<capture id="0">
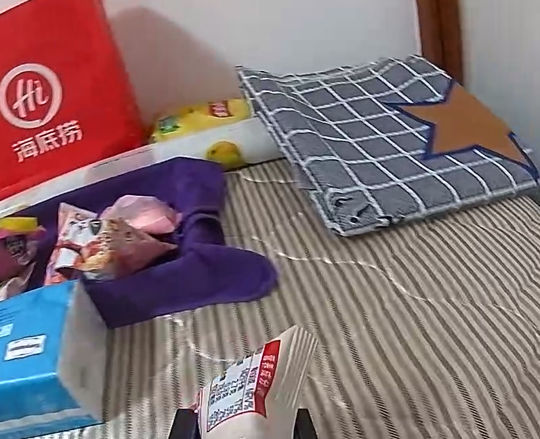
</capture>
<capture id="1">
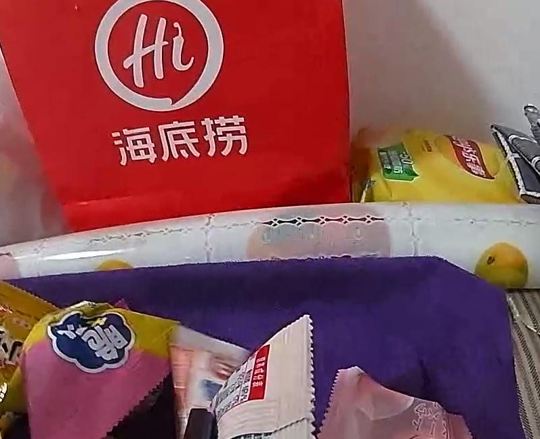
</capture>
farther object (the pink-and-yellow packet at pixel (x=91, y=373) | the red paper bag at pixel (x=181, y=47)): red paper bag
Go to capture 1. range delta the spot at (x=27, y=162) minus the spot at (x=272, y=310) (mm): 87
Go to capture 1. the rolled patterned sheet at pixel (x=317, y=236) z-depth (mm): 242
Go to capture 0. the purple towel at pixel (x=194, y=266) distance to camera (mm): 284
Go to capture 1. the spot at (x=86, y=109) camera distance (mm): 265
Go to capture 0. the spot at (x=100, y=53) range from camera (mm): 429
